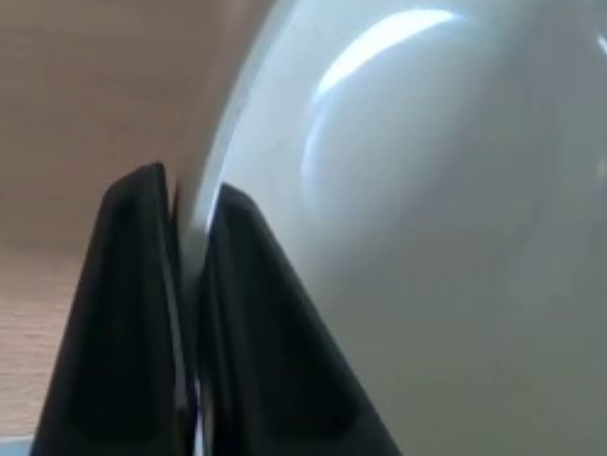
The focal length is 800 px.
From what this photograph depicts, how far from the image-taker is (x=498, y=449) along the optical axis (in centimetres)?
17.8

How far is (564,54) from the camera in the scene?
0.585ft

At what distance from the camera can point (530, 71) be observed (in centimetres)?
17.8

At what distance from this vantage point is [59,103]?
0.158 meters

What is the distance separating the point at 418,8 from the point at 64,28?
7.0 centimetres

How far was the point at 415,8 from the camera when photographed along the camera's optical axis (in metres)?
0.159

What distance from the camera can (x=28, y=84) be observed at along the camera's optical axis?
0.152 meters

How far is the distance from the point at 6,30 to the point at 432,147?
0.091 m

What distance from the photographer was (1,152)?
0.146m

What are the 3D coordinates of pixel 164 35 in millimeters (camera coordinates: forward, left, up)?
(183, 32, 45)

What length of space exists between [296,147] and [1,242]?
60 millimetres

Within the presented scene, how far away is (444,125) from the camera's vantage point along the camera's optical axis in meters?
0.176

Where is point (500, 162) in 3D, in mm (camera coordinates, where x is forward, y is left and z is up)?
(183, -40, 14)

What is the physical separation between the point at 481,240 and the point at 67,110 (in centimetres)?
9.4

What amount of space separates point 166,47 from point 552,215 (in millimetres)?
93

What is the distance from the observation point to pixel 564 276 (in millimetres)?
190

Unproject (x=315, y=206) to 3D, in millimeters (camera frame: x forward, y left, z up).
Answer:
(165, -2, 4)

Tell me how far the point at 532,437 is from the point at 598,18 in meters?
0.087
